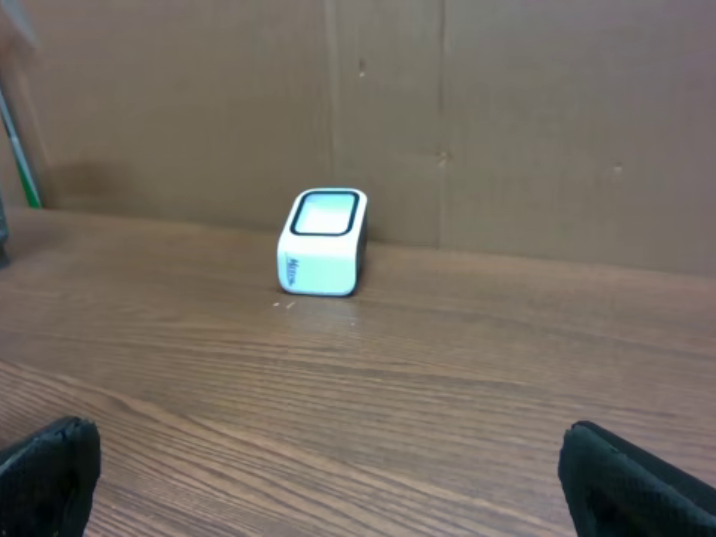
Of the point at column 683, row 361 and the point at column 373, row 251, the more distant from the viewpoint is the point at column 373, row 251.
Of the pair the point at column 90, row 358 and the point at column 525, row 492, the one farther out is the point at column 90, row 358.
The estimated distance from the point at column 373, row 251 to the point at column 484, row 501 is 0.394 meters.
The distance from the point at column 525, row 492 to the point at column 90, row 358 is 0.392 meters.
